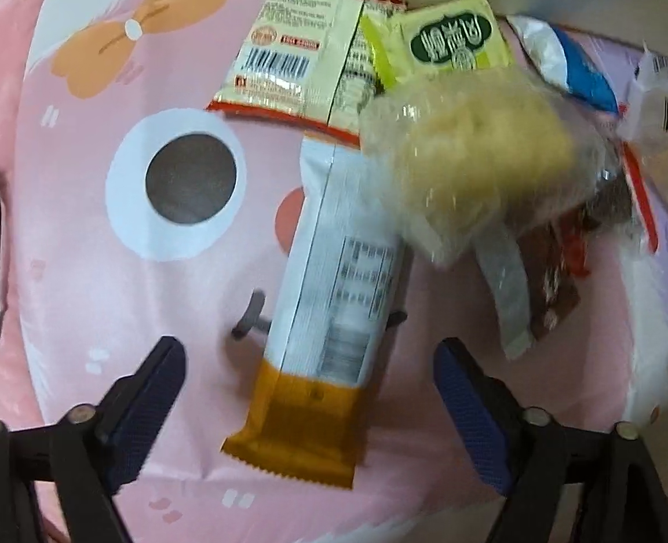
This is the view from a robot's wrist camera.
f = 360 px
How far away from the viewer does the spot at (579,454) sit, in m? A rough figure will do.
0.06 m
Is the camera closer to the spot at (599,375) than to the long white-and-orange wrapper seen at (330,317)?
No
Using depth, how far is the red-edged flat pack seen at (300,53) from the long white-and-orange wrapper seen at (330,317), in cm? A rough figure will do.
11 cm
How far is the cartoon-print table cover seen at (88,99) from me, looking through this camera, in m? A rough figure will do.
0.13 m
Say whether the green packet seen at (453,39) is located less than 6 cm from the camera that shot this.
No
